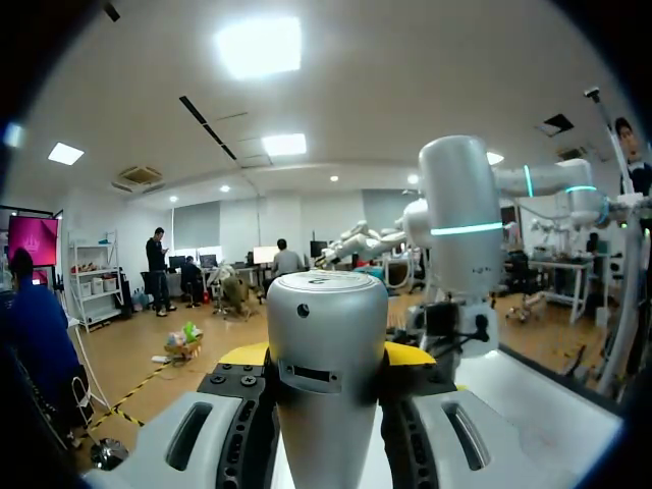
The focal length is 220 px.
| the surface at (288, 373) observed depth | 7.4 cm |
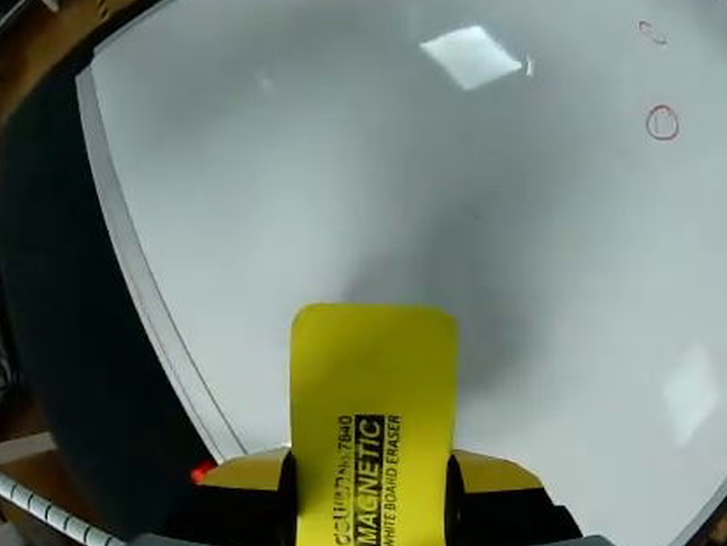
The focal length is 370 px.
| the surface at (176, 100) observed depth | 19.9 cm |
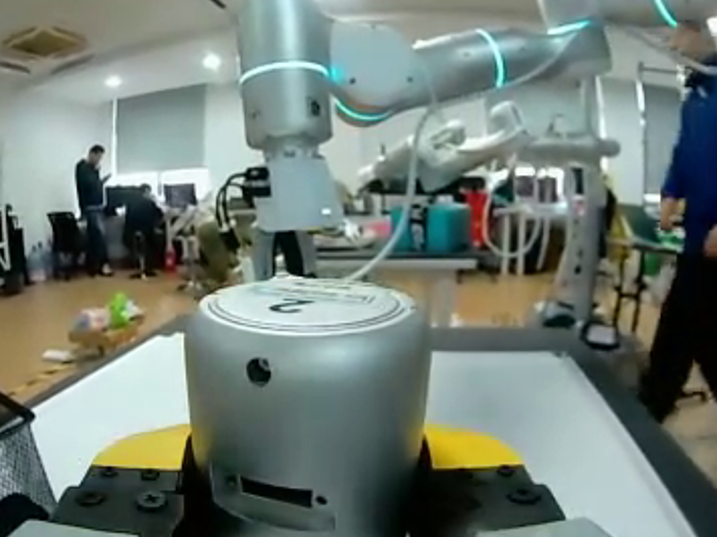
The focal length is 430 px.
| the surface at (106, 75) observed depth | 400.1 cm |
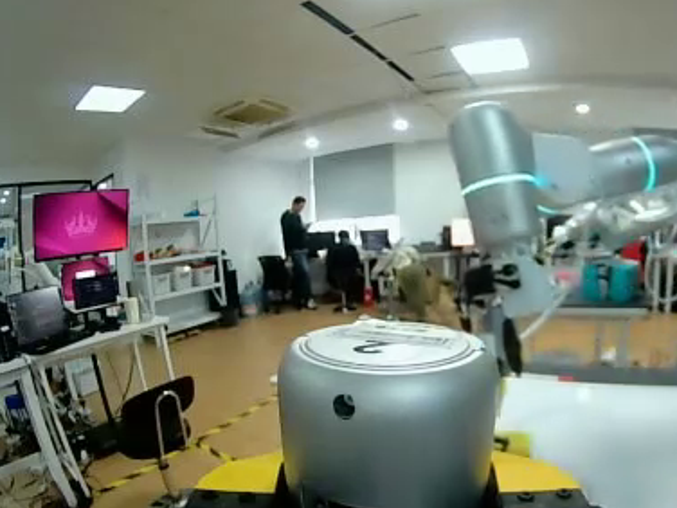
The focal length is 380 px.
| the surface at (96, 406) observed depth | 241.9 cm |
